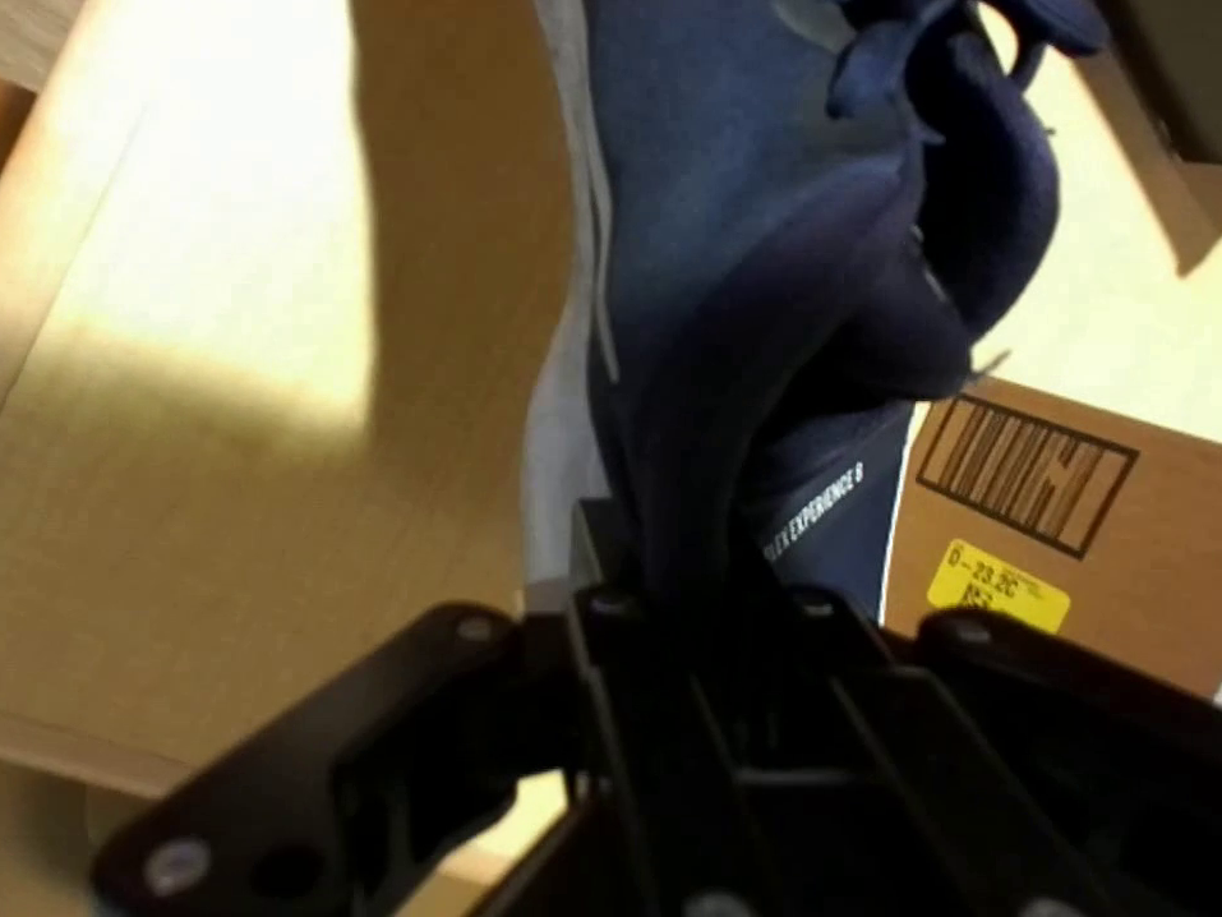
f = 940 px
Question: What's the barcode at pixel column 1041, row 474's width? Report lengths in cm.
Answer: 3.8

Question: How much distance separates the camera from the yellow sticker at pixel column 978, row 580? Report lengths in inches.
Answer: 13.2

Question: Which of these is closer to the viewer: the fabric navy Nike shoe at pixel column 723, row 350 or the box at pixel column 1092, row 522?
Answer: fabric navy Nike shoe

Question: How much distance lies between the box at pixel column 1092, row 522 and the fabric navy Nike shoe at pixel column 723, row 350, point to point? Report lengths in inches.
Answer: 10.0

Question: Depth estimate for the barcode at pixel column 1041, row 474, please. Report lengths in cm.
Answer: 32.5

